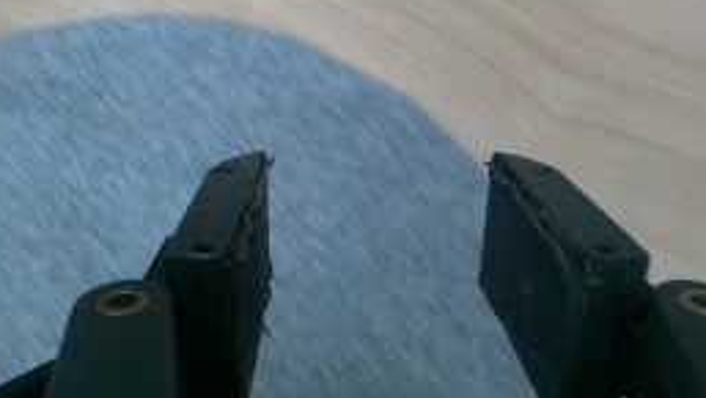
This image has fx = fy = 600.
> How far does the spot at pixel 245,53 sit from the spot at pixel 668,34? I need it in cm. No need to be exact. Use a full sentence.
The distance of the spot at pixel 668,34 from the spot at pixel 245,53 is about 13 centimetres.
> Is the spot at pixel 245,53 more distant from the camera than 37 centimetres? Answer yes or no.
no
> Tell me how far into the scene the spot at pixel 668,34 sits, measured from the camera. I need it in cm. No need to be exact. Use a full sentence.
The estimated depth of the spot at pixel 668,34 from the camera is 18 centimetres.
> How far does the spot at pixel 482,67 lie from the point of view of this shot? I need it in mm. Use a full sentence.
Along the camera's viewing axis, the spot at pixel 482,67 is 175 millimetres out.
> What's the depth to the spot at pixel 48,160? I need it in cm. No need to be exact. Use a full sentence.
From where the picture was taken, the spot at pixel 48,160 is about 16 centimetres away.
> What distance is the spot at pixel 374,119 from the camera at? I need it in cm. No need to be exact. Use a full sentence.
The distance from the camera to the spot at pixel 374,119 is 17 centimetres.
